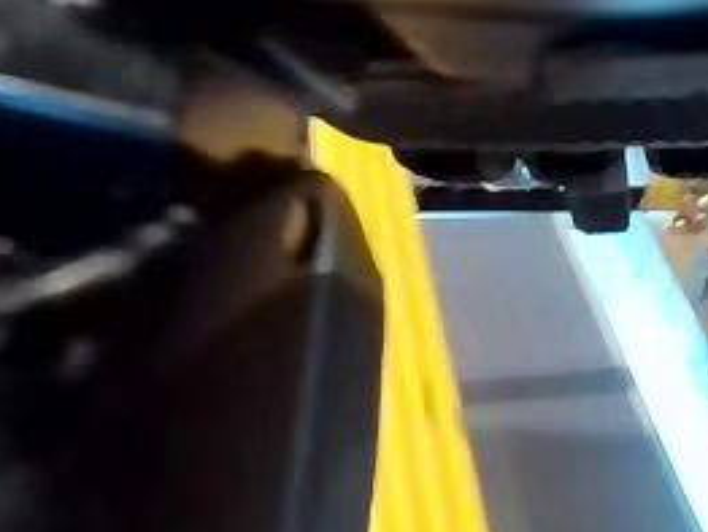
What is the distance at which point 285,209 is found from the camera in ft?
0.221

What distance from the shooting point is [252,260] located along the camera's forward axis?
0.208ft

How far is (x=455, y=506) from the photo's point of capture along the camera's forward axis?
1.029ft

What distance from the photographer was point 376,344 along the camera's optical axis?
0.271ft

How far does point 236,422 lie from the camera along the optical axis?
62mm

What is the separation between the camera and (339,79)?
66 millimetres

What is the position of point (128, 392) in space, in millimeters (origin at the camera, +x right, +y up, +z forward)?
(-13, -8, 53)

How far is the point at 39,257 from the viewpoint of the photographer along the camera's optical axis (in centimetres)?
5.9

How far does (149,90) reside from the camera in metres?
0.058

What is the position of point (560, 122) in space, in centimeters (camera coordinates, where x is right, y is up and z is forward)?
(1.8, 1.3, 7.1)

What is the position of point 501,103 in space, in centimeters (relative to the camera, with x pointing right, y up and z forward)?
(1.2, 1.3, 6.8)

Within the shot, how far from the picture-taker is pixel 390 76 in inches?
2.56

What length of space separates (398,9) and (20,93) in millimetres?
24
